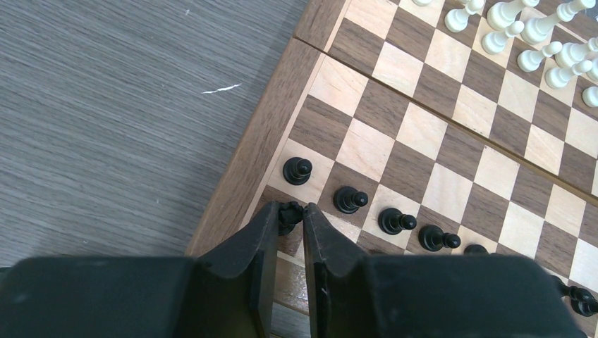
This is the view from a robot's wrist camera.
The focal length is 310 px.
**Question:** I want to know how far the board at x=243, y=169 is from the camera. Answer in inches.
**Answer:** 6.5 in.

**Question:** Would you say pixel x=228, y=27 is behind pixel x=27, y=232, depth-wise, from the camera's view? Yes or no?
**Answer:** Yes.

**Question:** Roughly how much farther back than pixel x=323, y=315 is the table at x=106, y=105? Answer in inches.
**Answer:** 4.4 in.

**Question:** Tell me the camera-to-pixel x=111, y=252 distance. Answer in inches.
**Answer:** 6.7 in.

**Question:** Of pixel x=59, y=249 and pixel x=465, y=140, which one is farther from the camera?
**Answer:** Pixel x=465, y=140.

